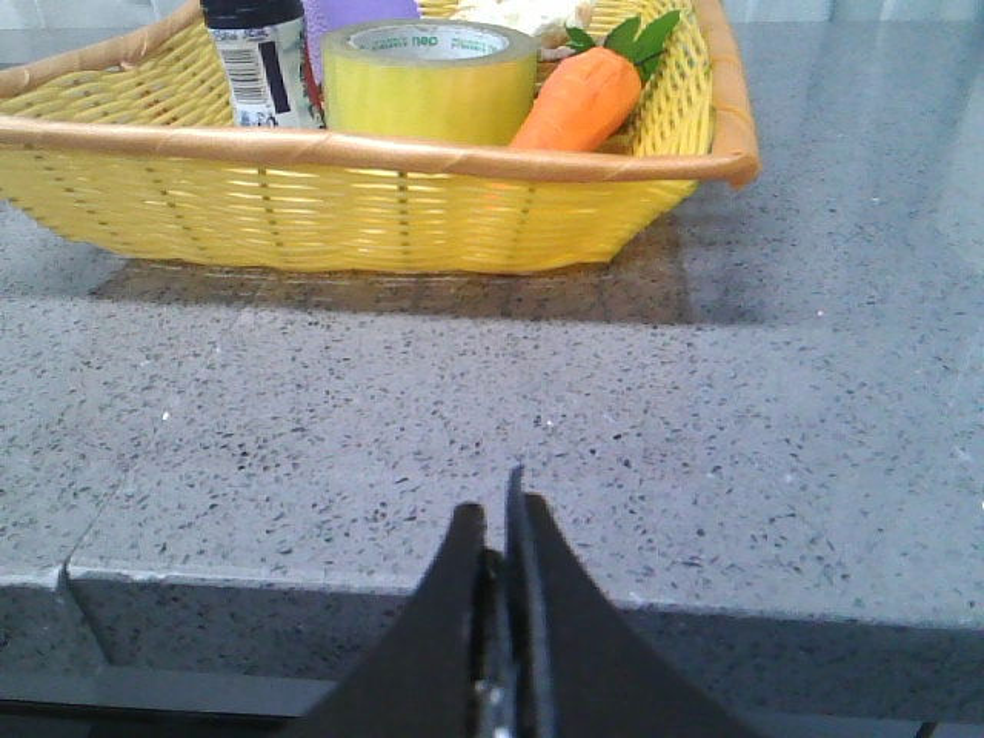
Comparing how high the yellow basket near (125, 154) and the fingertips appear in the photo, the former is higher.
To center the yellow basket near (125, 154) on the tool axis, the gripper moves 4.7 inches to the left and 1.7 inches up.
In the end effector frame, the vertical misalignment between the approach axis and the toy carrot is 2.3 inches up.
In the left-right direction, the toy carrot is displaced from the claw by 1.6 inches to the right.
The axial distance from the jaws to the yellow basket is 6.0 inches.
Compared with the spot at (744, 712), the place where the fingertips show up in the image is higher.
